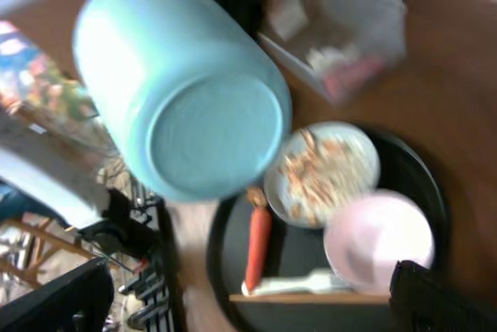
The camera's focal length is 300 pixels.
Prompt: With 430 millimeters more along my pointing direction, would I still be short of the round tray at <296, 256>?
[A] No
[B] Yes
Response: A

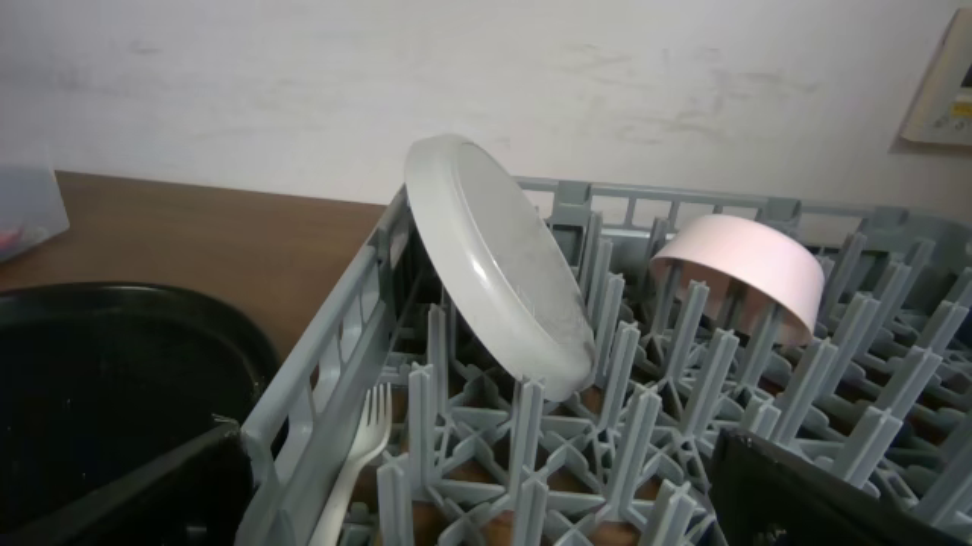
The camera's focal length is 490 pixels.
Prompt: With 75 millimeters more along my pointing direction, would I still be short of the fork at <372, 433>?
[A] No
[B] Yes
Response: B

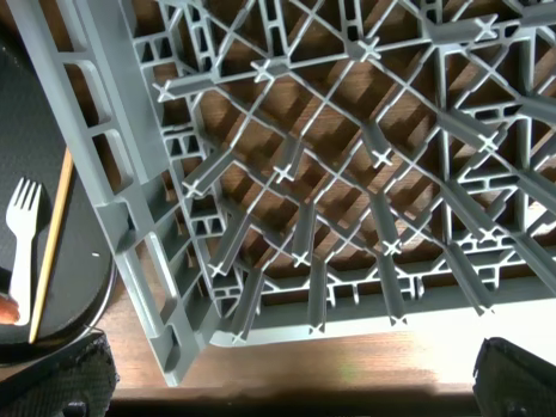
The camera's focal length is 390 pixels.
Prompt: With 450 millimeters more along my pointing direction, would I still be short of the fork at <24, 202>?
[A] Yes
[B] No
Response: B

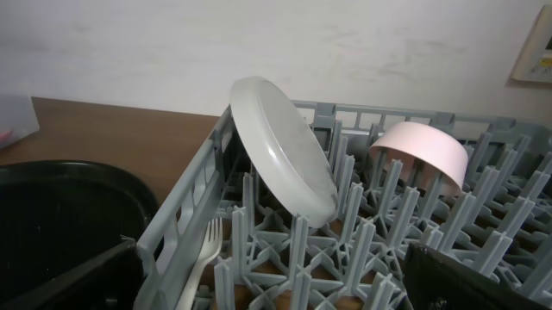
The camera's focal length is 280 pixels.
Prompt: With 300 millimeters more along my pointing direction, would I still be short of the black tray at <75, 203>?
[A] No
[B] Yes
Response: A

